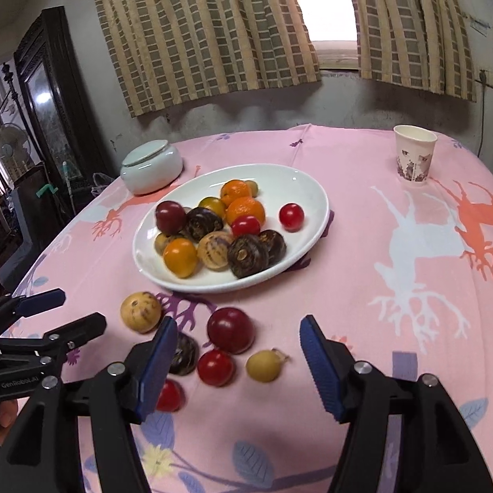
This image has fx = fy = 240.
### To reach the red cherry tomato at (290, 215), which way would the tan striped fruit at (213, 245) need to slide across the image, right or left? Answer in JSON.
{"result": "right"}

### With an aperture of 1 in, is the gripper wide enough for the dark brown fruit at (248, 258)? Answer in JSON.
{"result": false}

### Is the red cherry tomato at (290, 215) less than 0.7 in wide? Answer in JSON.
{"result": false}

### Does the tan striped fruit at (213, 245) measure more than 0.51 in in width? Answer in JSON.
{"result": true}

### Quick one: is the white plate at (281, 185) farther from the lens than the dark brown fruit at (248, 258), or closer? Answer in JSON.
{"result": "farther"}

